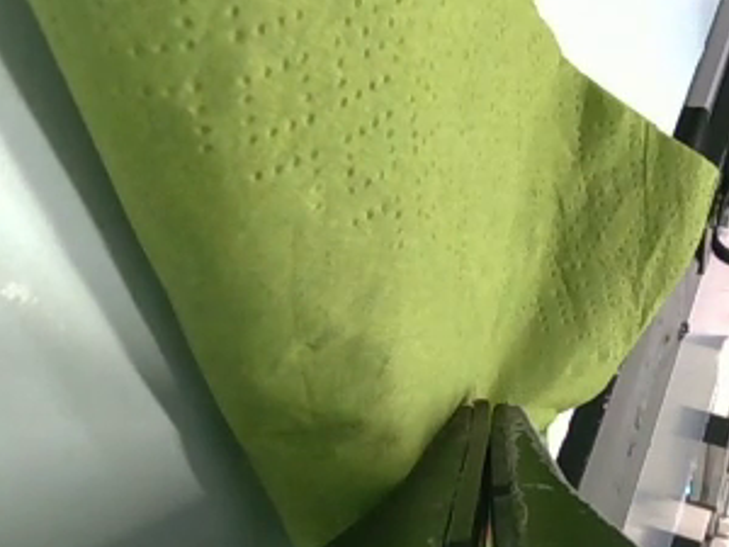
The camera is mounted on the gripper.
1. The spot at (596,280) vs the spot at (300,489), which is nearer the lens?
the spot at (300,489)
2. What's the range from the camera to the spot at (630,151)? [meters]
approx. 0.150 metres
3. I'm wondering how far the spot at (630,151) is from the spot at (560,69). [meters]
approx. 0.021 metres
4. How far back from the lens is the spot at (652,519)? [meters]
approx. 0.554 metres
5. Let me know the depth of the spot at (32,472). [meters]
approx. 0.085 metres
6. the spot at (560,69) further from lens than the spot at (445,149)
yes
